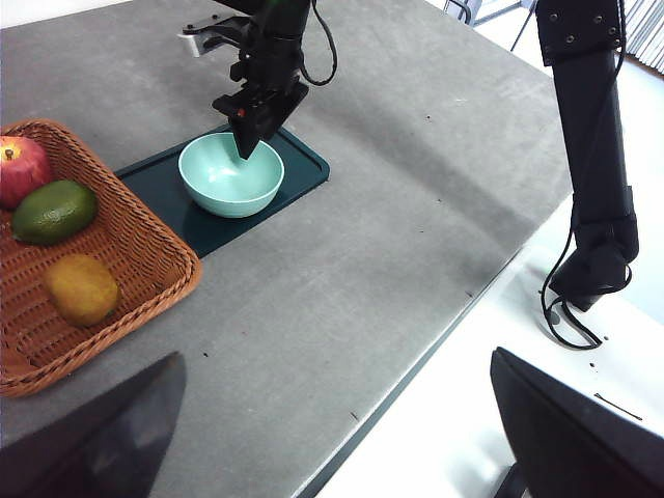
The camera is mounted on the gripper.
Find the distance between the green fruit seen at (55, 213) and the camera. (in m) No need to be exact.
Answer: 0.47 metres
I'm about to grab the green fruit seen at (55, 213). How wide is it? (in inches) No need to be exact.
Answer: 2 inches
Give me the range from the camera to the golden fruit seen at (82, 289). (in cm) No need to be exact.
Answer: 43 centimetres
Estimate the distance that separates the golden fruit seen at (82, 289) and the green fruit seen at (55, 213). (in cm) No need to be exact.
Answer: 10 centimetres
